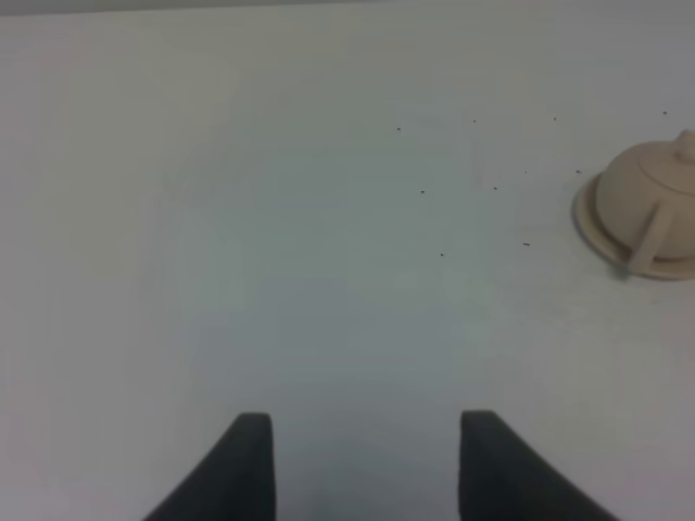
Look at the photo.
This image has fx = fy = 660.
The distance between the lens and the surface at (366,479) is 375 mm.
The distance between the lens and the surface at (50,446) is 385 mm.
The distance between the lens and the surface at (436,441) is 389 mm.
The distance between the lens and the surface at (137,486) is 372 mm.
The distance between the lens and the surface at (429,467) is 380 mm.
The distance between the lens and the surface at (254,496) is 102 mm.
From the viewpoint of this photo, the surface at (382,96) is 574 mm away.
